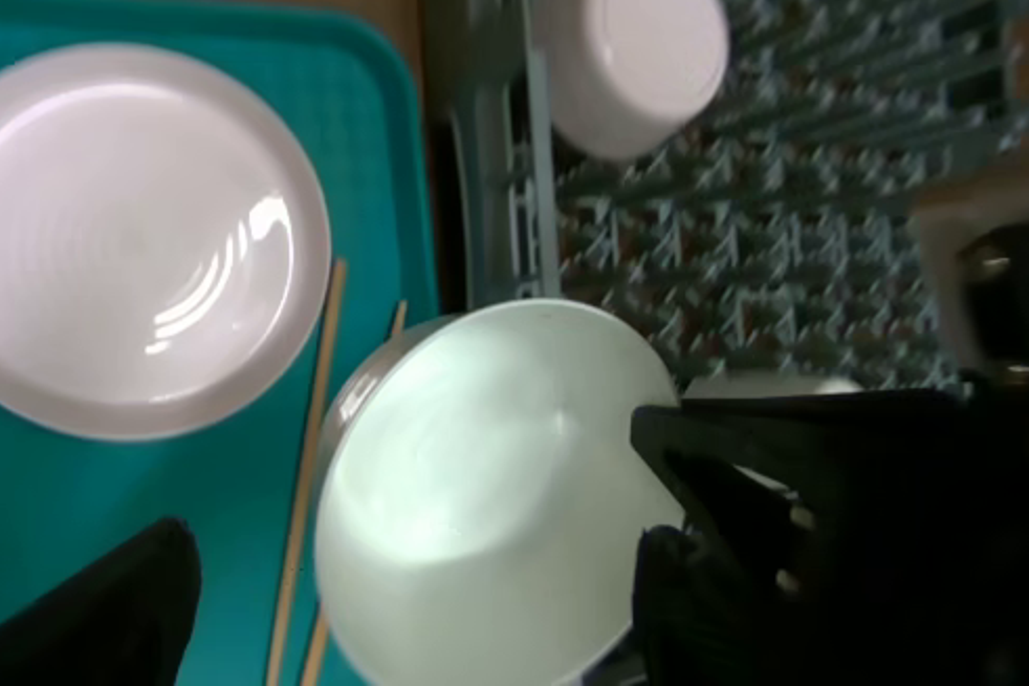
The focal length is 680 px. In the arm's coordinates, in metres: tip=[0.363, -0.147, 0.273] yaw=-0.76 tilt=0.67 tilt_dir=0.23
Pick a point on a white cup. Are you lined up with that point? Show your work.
White cup: pixel (629, 11)
Spot straight below the gripper: (201, 422)
Offset right in the image ≈ 0.194 m
Offset up in the image ≈ 0.212 m
Image right, in the arm's axes = (cos(yaw), sin(yaw)) = (cos(-0.76), sin(-0.76)) = (0.725, -0.689)
Image up, in the arm's axes = (-sin(yaw), cos(yaw)) = (0.689, 0.725)
Move = offset right × image right + offset up × image up = 0.194 × (0.725, -0.689) + 0.212 × (0.689, 0.725) = (0.287, 0.020) m
New position = tip + move = (0.363, -0.147) + (0.287, 0.020) = (0.650, -0.127) m
Distance to move = √(0.287² + 0.020²) = 0.288 m
Lined up (within 0.02 m)? 0.288 ≥ 0.02, so no
